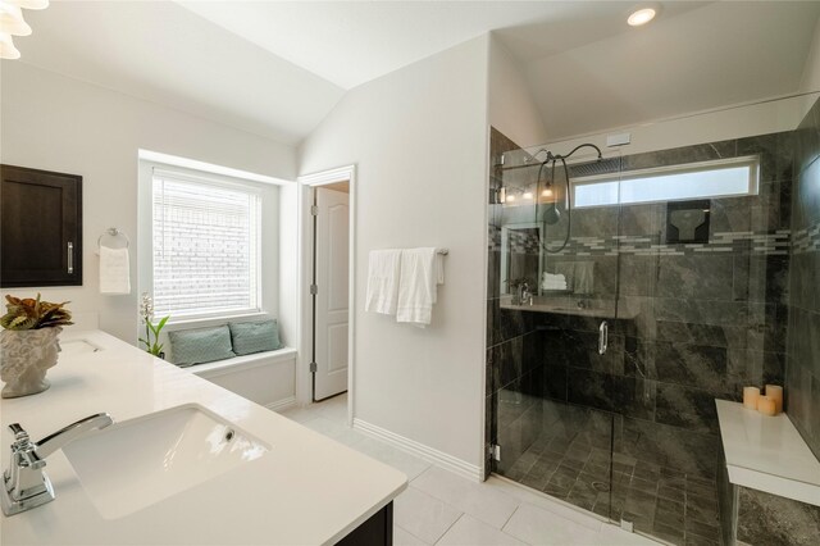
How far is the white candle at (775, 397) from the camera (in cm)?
211.0
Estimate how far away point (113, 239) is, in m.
2.453
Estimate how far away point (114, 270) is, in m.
2.350
